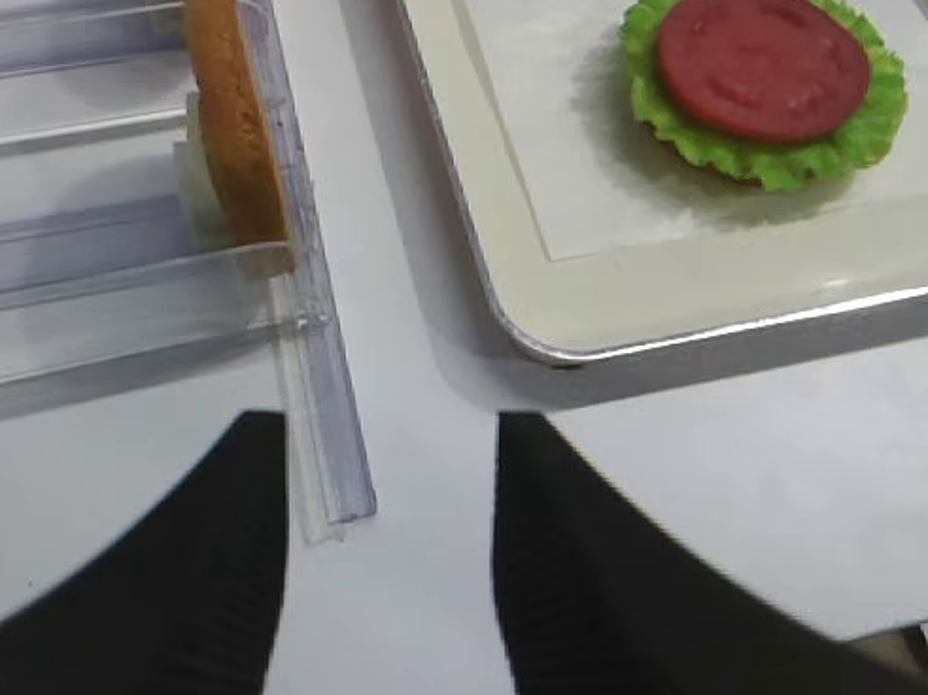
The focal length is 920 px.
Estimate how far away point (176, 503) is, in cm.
9.1
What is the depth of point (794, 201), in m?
0.37
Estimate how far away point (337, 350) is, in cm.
34.0
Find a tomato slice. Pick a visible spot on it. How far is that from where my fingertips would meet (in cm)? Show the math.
Where the fingertips would meet: at (397, 475), depth ≈ 12.1 cm
Tomato slice: at (758, 65), depth ≈ 37.0 cm
Forward = object depth - fingertip depth = 37.0 - 12.1 = 24.9 cm
Right of the fingertips ≈ 14.5 cm
Down from the fingertips ≈ -10.6 cm
Total distance = sqrt(forward^2 + right^2 + down^2) = sqrt(24.9^2 + 14.5^2 + (-10.6)^2) = 30.7 cm
